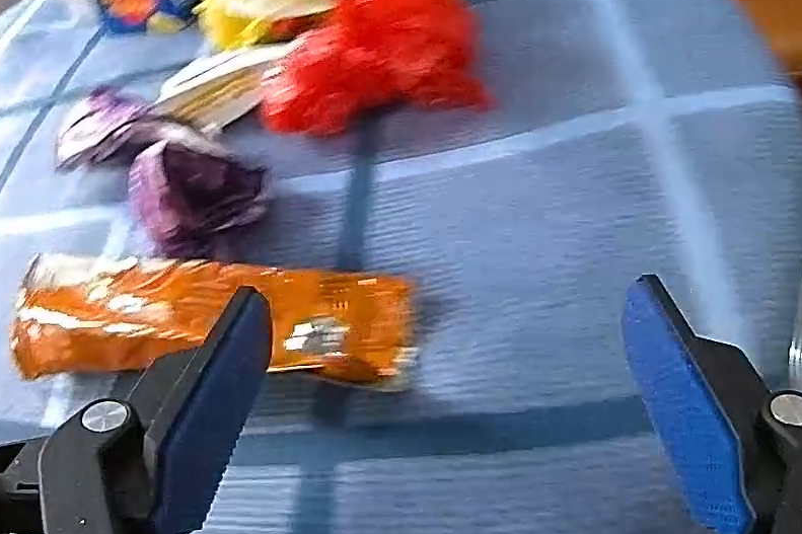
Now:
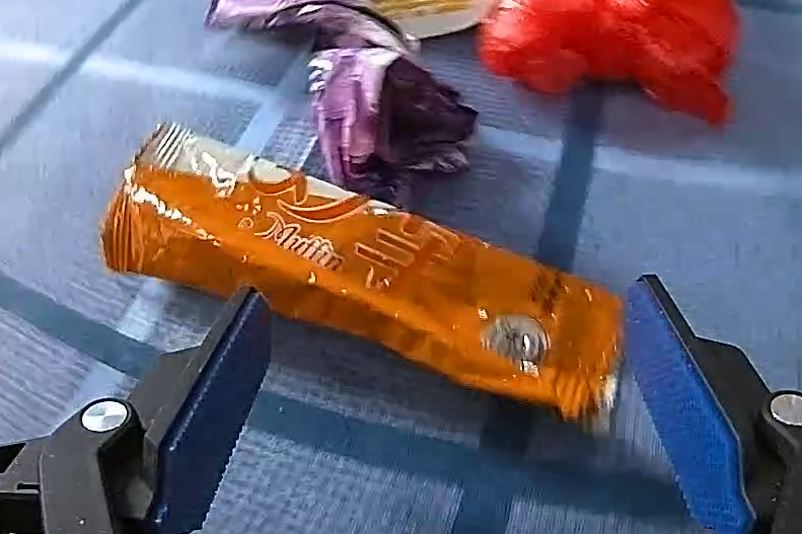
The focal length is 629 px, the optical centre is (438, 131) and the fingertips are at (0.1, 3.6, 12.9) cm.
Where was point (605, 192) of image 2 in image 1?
[391, 198]
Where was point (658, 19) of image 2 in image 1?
[395, 39]
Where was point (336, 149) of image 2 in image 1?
[151, 232]
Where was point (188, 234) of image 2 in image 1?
[65, 330]
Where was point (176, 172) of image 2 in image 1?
[54, 289]
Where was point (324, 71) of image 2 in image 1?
[134, 175]
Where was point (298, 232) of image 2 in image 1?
[142, 304]
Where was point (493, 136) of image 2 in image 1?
[290, 184]
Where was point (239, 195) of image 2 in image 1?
[96, 289]
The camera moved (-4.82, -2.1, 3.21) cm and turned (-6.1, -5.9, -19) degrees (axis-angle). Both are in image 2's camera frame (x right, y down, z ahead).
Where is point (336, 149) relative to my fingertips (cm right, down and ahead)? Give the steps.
Match in image 1: (151, 232)
Lens distortion: too large to triangulate
Depth by eye: about 16.8 cm
Right of the camera = (x - centre x) * depth / focal length = (336 - 438) * 16.8 / 629 = -2.7 cm
Down from the camera = (y - centre y) * depth / focal length = (149 - 131) * 16.8 / 629 = 0.5 cm
From the fingertips = (right, down, depth) - fingertips = (-2.7, 0.5, 16.8) - (0.1, 3.6, 12.9) = (-2.8, -3.1, 3.9) cm
Would closing now pinch that exact spot? no
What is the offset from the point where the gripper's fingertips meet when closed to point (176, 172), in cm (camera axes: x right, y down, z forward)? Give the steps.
Match in image 1: (54, 289)
Lens distortion: significant, but it mostly cancels in the depth
With the camera's turn undone = (54, 289) rotated by (6.1, 5.9, 19) degrees = (123, 100)
Disparity in y = 100 - 172 = -72 px
Pixels from centre = 100 - 131 = -31 px
Depth = (focal length * move down - pixels from centre * move ahead) / disparity = (629 * (-2.1) - (-31) * 3.21) / (-72) = (-1320.9 - (-99.51)) / (-72) = -1221.39 / (-72) = 17.0 cm
Right of the camera: about -7.5 cm
Down from the camera: about 1.2 cm
From the fingertips = (right, down, depth) - fingertips = (-7.5, 1.2, 17.0) - (0.1, 3.6, 12.9) = (-7.6, -2.4, 4.1) cm
Would closing now pinch that exact spot? no
